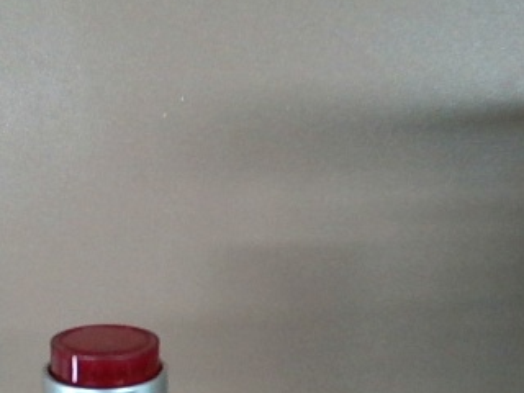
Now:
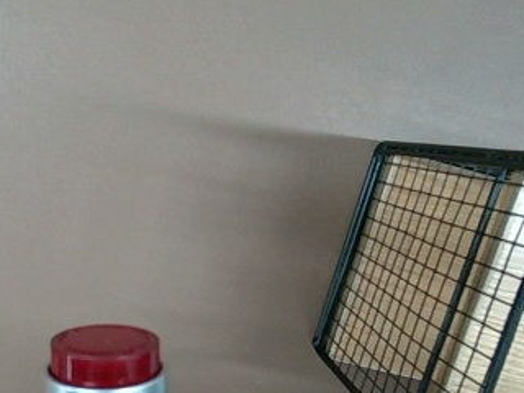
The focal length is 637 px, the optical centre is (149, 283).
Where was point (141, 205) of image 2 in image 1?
[362, 275]
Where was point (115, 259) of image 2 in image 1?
[335, 365]
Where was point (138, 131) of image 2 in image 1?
[337, 162]
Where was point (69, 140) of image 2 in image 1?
[230, 202]
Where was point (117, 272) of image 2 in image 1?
[340, 383]
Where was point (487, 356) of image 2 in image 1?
out of view
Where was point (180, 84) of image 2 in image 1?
[395, 69]
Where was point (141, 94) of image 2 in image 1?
[332, 101]
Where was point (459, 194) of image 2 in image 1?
out of view
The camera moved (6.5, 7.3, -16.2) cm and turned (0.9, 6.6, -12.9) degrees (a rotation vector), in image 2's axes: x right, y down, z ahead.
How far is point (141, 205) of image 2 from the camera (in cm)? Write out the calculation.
Same point in image 1: (362, 275)
Lens distortion: small
With the camera's turn undone = (362, 275) rotated by (-0.9, -6.6, 12.9) degrees = (279, 323)
Parallax in x = 279 - 141 = 138 px
Pixels from centre = 279 - 149 = 130 px
Depth = (focal length * move right - pixels from centre * move ahead) / parallax = (637 * 6.5 - 130 * (-16.2)) / 138 = (4140.5 - (-2106)) / 138 = 6246.5 / 138 = 45.3 cm
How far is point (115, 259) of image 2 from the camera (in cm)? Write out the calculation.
Same point in image 1: (335, 365)
Lens distortion: small
With the camera's turn undone = (335, 365) rotated by (-0.9, -6.6, 12.9) degrees = (235, 404)
Parallax in y = 404 - 259 = 145 px
Pixels from centre = 404 - 283 = 121 px
Depth = (focal length * move down - pixels from centre * move ahead) / parallax = (637 * 7.3 - 121 * (-16.2)) / 145 = (4650.1 - (-1960.2)) / 145 = 6610.3 / 145 = 45.6 cm
